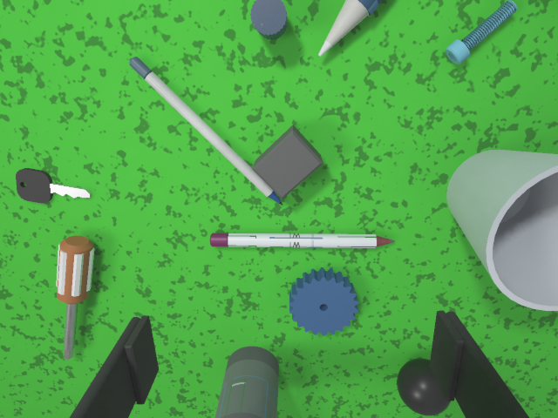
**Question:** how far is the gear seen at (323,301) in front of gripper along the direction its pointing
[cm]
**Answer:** 13.2 centimetres

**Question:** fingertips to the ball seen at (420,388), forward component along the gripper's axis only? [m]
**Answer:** 0.111 metres

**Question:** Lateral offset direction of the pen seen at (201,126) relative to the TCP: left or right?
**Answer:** left

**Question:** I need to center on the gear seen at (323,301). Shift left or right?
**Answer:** right

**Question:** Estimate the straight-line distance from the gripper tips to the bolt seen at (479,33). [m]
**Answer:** 0.199 metres

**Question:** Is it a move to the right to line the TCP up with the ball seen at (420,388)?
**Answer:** yes

